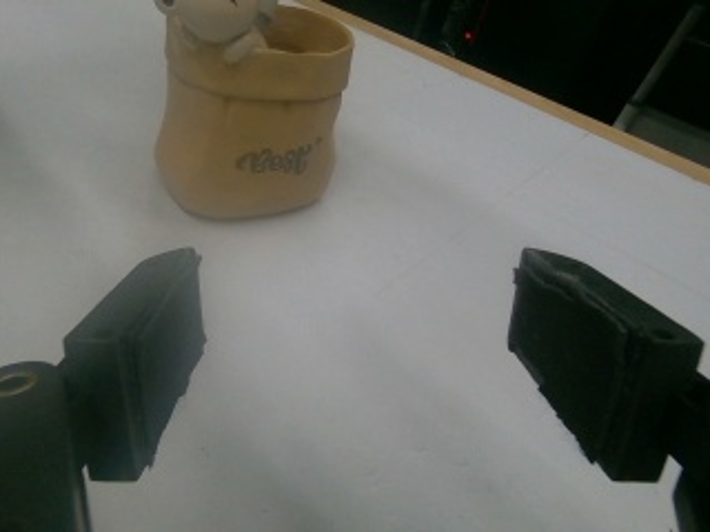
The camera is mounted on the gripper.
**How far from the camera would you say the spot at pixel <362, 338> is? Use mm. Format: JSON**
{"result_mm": 186}

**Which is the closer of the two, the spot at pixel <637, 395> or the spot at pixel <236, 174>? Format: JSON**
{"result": "spot at pixel <637, 395>"}

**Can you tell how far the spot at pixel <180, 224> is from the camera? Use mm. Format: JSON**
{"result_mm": 210}

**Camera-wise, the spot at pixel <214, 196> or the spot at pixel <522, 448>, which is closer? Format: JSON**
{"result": "spot at pixel <522, 448>"}

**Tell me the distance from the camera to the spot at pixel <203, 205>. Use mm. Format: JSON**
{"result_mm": 208}

